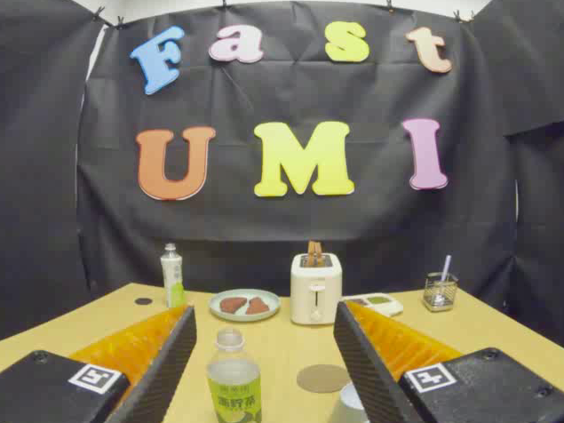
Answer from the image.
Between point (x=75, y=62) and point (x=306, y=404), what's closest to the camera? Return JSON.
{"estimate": "point (x=306, y=404)"}
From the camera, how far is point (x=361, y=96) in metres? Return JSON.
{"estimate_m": 0.919}
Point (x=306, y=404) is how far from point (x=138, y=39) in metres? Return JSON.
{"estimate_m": 1.427}
